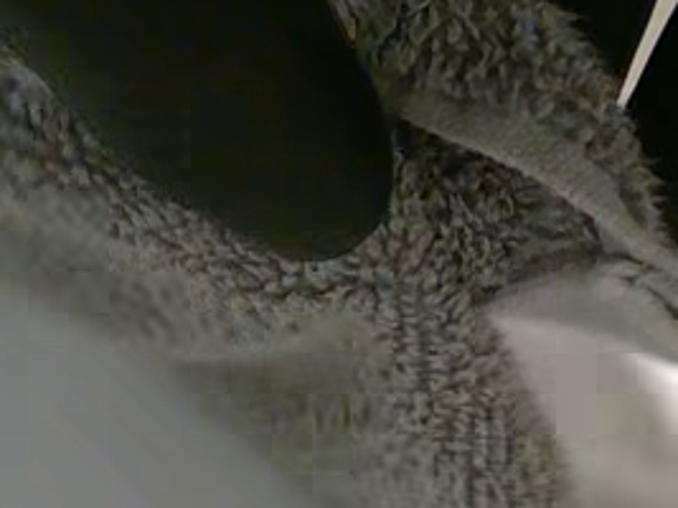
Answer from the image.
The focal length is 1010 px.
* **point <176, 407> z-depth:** 9 in
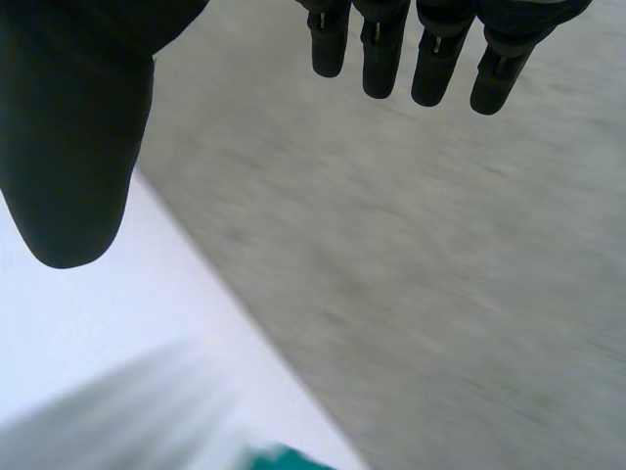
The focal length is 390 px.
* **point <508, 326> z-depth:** 23 in
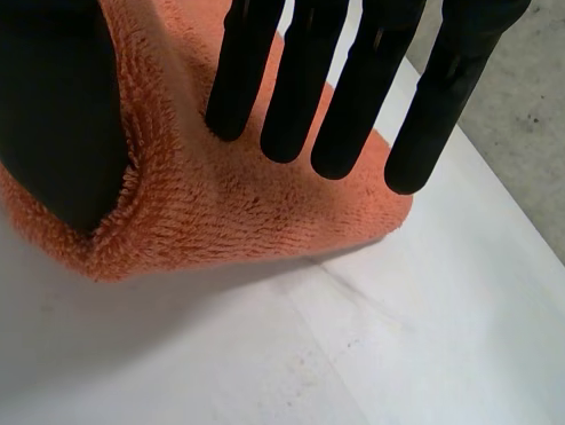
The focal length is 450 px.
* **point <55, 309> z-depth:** 5 in
